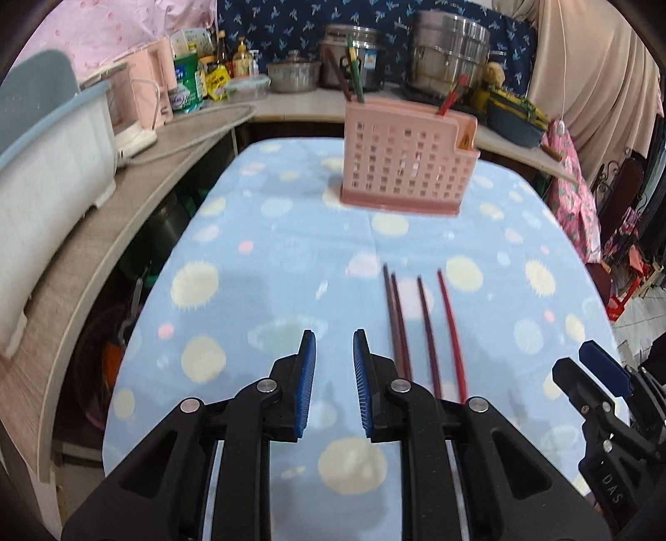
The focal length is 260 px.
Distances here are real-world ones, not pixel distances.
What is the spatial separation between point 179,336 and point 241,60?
1.03 meters

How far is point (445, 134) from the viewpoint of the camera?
0.26m

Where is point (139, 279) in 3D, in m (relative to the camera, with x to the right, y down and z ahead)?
(-0.388, 0.018, 0.404)

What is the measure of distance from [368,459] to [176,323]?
22.6cm

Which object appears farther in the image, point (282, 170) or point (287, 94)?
point (287, 94)

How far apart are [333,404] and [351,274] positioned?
0.455ft

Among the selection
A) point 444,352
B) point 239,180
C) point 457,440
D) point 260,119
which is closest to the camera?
point 457,440

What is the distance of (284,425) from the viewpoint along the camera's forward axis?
0.06 metres

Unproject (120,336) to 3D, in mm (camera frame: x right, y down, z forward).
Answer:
(-484, 152, 417)

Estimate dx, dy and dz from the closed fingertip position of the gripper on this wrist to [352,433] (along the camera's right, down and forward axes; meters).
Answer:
(0.015, 0.098, 0.046)

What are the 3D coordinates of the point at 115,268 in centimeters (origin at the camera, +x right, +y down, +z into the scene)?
(-55.2, -0.3, 47.2)

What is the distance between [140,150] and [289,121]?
14.74 inches

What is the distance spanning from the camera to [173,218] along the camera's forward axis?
1.577 feet

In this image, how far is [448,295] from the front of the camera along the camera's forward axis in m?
0.26

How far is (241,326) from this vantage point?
234mm

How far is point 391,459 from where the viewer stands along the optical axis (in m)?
0.16

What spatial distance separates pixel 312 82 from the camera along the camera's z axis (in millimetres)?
705

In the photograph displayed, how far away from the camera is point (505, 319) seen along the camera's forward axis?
243 mm

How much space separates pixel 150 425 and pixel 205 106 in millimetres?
893

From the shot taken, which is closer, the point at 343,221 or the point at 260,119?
the point at 343,221

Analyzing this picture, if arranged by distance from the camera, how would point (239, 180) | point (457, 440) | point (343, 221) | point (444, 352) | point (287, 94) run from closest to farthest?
1. point (457, 440)
2. point (444, 352)
3. point (343, 221)
4. point (239, 180)
5. point (287, 94)

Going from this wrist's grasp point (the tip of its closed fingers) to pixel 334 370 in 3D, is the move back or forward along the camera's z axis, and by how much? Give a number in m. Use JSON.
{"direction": "forward", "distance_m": 0.081}

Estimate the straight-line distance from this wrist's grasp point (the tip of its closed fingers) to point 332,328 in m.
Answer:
0.11

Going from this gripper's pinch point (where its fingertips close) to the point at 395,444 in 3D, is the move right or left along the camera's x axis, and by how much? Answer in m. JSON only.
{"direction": "right", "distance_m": 0.050}

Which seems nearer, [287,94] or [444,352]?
[444,352]

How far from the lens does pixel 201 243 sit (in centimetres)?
30.2

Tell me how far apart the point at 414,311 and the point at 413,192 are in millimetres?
172
